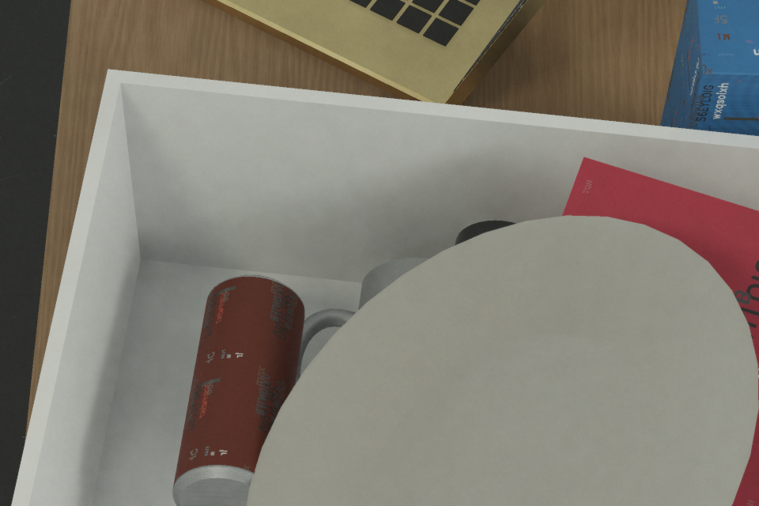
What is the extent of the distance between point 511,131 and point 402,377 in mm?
143

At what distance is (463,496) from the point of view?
3.483ft

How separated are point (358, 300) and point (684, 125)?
0.22 metres

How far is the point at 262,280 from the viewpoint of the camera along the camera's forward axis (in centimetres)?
119.4

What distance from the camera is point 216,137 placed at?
1.20 metres

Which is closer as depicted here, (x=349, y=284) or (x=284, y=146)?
(x=284, y=146)

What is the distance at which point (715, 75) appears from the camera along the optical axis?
1.15 metres

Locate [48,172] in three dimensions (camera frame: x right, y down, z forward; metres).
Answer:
(-0.331, -0.080, 2.274)

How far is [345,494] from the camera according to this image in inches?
43.21

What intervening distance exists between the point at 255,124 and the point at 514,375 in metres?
0.20

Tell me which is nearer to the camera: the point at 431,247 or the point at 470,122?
the point at 470,122

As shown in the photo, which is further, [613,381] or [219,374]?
[219,374]

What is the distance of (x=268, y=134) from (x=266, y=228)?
0.09 metres

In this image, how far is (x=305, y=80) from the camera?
4.551 feet

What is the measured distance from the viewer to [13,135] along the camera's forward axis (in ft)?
7.54

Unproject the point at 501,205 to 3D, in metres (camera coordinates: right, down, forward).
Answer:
(0.066, -0.026, 1.224)

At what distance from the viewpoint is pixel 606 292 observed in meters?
1.08

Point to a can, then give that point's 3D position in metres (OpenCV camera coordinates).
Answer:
(237, 387), at (-0.072, 0.068, 1.145)
